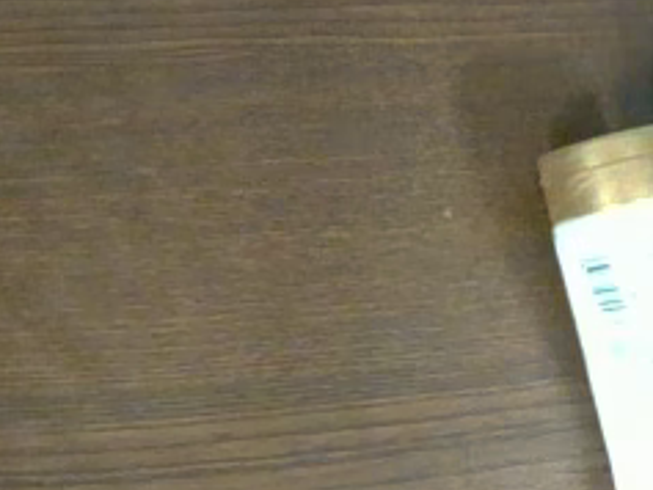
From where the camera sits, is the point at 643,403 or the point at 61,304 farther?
the point at 61,304

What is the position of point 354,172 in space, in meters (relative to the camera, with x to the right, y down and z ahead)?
(0.010, -0.030, 0.359)

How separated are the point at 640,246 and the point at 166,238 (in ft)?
0.569

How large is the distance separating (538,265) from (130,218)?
161 millimetres

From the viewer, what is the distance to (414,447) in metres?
0.354

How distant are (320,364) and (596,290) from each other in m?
0.105

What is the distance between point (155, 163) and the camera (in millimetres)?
354

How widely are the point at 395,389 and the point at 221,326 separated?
0.071 metres

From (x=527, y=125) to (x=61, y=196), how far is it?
0.189 m

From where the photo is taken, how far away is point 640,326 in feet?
1.032

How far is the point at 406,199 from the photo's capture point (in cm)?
35.9

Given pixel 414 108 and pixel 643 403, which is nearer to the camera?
pixel 643 403

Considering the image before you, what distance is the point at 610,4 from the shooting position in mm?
370

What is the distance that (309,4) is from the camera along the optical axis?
1.188ft

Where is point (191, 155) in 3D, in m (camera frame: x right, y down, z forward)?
(-0.055, -0.036, 0.355)

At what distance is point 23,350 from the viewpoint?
34.6 centimetres

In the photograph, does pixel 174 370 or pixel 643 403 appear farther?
pixel 174 370

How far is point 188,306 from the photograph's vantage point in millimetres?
351

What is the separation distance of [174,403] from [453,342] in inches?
4.34

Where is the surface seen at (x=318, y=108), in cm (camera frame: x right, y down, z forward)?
(-0.4, -5.5, 35.9)

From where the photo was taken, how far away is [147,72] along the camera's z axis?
35.6cm
